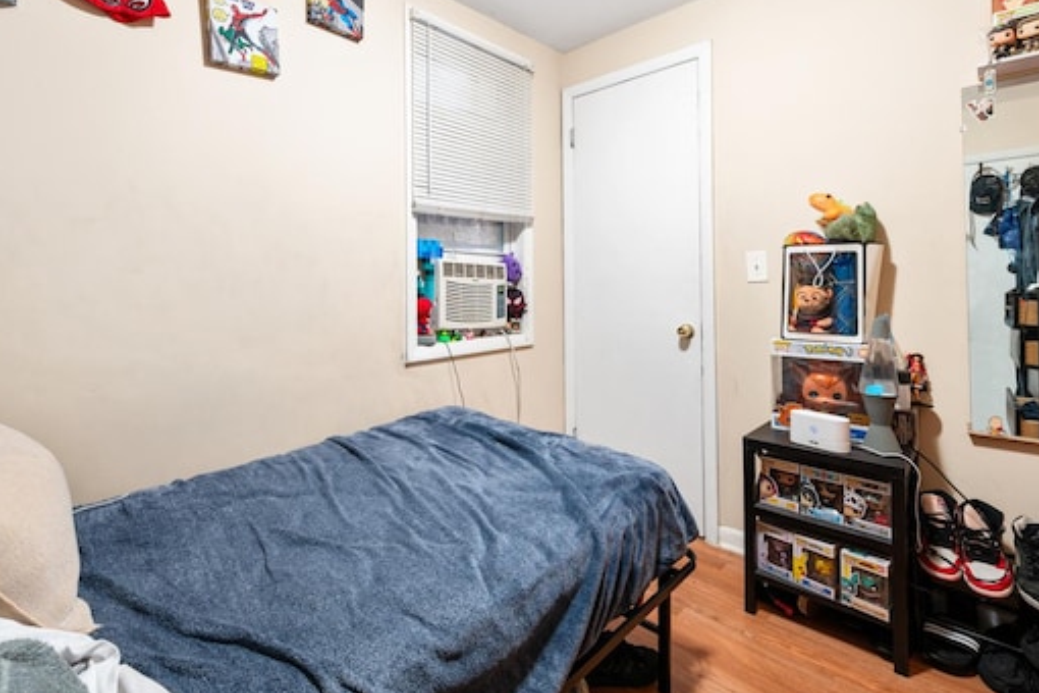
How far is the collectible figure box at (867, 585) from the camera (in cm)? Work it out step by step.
Edges: (840, 549), (889, 621)
Actual size ≈ 29.4 cm
Size in pixels = √((889 − 840)² + (621 − 549)²) = 87 px
Focal length ≈ 510 px
Depth = focal length × actual size ÷ size in pixels = 510 × 29.4 ÷ 87 = 172.3 cm
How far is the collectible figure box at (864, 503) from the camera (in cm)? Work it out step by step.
Edges: (844, 475), (890, 539)
Actual size ≈ 27.2 cm
Size in pixels = √((890 − 844)² + (539 − 475)²) = 79 px
Depth = focal length × actual size ÷ size in pixels = 510 × 27.2 ÷ 79 = 175.6 cm
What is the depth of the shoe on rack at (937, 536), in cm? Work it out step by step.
Edges: (935, 490), (942, 580)
Actual size ≈ 30.6 cm
Size in pixels = √((942 − 935)² + (580 − 490)²) = 90 px
Depth = focal length × actual size ÷ size in pixels = 510 × 30.6 ÷ 90 = 173.4 cm
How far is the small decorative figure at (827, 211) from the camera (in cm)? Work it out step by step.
Edges: (817, 222), (851, 206)
Actual size ≈ 14.9 cm
Size in pixels = √((851 − 817)² + (222 − 206)²) = 38 px
Depth = focal length × actual size ÷ size in pixels = 510 × 14.9 ÷ 38 = 200.0 cm
